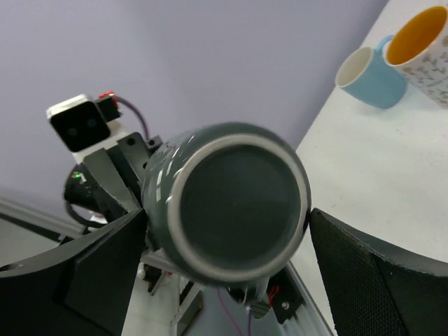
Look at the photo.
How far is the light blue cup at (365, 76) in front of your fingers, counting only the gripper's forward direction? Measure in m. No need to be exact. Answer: Roughly 0.34 m ahead of the tips.
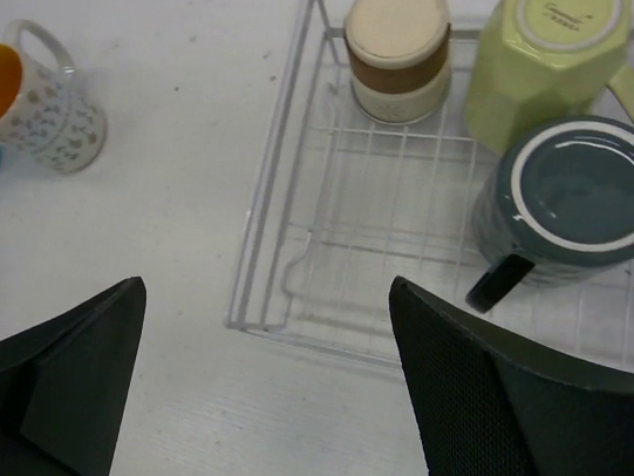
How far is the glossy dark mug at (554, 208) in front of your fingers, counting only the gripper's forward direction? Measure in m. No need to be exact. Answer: Roughly 0.08 m ahead of the tips.
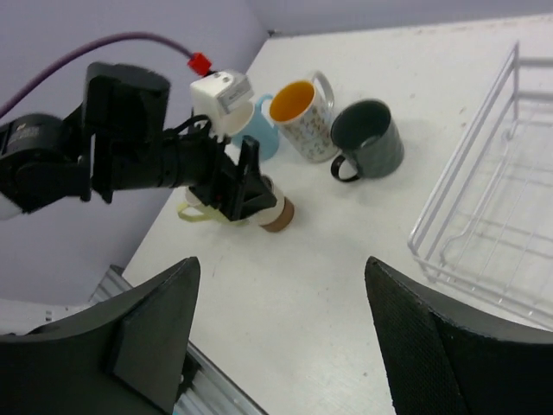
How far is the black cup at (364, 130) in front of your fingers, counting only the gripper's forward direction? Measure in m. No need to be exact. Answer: Roughly 0.37 m ahead of the tips.
